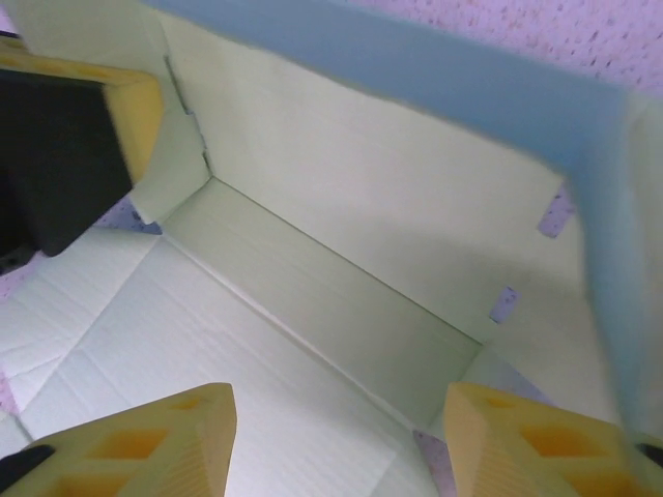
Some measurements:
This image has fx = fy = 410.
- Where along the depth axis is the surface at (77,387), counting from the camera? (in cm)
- 20.4 cm.
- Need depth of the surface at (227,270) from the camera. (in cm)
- 20.1 cm.
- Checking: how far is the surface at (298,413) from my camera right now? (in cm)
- 17.6 cm.
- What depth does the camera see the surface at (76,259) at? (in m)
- 0.224 m.
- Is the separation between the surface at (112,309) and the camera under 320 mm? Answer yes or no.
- Yes.
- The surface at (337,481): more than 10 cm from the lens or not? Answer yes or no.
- Yes.
